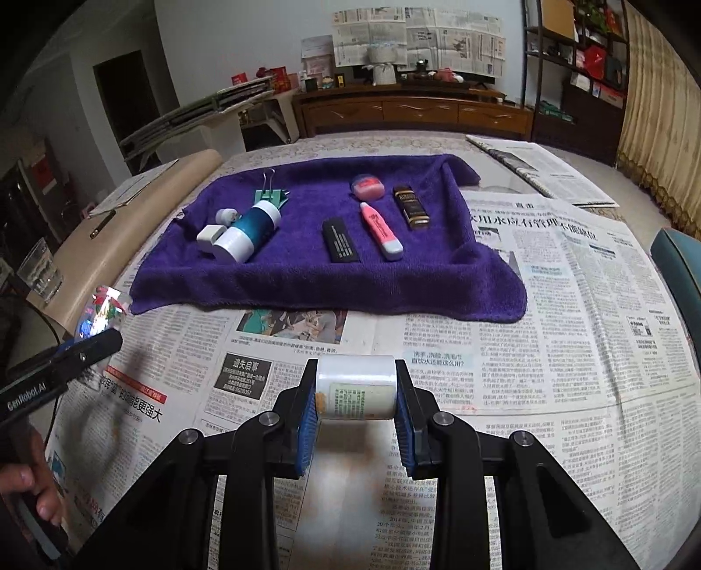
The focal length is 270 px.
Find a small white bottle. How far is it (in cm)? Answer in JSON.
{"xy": [356, 388], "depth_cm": 9.7}
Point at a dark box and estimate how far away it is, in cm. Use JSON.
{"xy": [411, 206], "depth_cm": 26.3}
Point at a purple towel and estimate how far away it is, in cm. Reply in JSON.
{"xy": [307, 272], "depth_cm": 18.7}
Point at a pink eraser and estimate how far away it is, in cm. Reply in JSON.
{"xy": [368, 187], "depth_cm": 28.5}
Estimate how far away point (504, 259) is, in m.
0.222
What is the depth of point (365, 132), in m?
1.762
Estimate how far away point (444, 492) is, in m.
0.048
